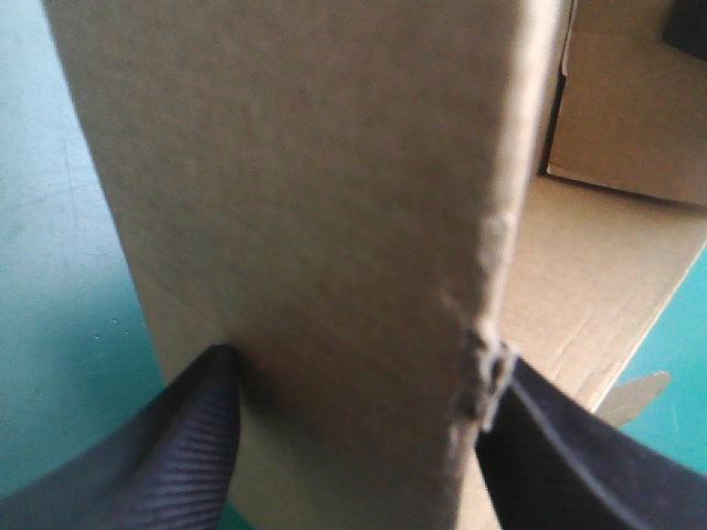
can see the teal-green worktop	yes
